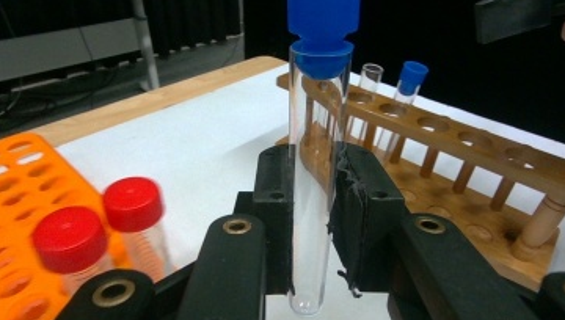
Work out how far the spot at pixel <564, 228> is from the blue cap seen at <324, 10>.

33.1 cm

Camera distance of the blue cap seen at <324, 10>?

6.3 cm

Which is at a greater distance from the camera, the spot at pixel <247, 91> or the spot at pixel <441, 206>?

the spot at pixel <247, 91>

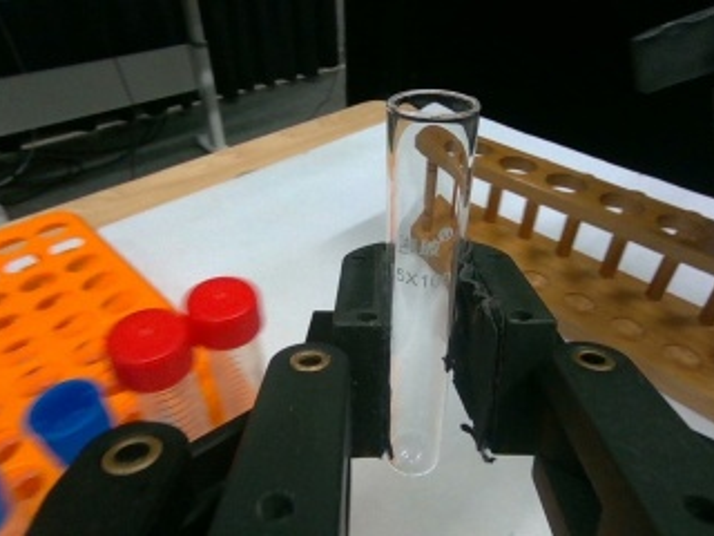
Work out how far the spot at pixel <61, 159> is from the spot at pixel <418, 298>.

208.2 cm

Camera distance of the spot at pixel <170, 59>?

161.8 cm

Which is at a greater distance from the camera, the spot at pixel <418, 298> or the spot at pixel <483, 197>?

the spot at pixel <483, 197>

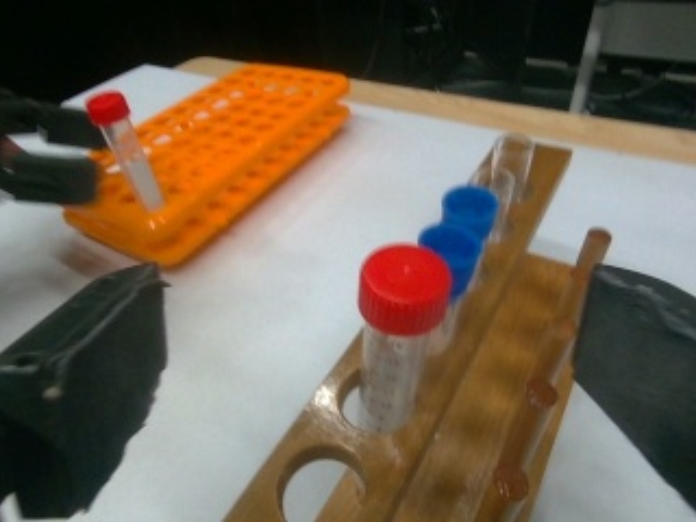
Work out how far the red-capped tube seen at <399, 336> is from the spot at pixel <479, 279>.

7.3 cm

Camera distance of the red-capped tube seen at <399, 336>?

10.7 cm

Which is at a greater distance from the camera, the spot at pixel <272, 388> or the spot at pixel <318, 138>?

the spot at pixel <318, 138>

